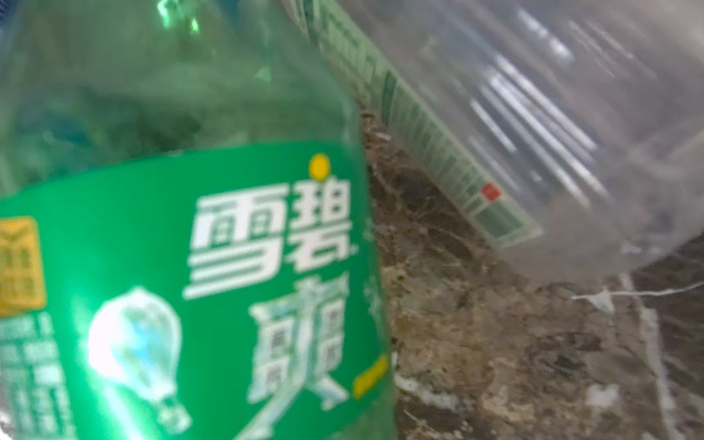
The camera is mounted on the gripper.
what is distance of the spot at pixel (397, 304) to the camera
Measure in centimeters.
13.6 cm.

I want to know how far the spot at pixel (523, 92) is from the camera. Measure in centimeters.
8.2 cm.

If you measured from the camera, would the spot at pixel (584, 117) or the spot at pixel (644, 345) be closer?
The spot at pixel (584, 117).

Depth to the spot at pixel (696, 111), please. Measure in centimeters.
7.6 cm.

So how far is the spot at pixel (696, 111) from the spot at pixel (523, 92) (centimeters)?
2.3 cm.

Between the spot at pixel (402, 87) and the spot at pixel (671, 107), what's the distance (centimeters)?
4.1 cm.

